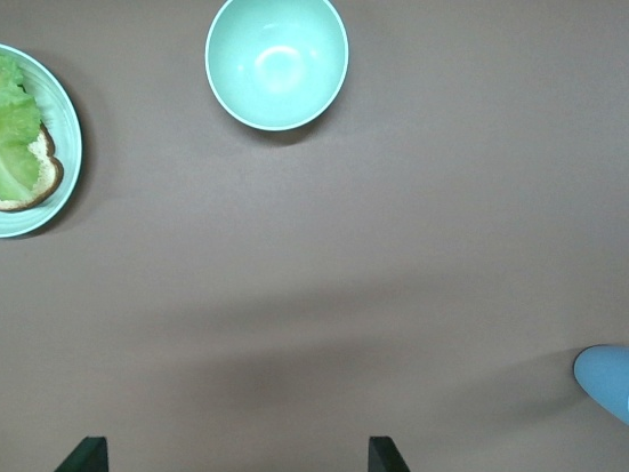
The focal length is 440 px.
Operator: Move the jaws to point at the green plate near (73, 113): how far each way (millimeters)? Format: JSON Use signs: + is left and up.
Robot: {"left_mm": 190, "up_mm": 206}
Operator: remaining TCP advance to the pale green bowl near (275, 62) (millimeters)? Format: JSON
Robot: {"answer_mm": 313}
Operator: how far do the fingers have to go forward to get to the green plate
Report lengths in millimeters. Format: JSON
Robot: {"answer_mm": 307}
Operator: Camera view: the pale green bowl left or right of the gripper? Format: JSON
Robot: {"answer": "right"}
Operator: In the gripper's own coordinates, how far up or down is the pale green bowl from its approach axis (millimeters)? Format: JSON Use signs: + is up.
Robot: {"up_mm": 259}
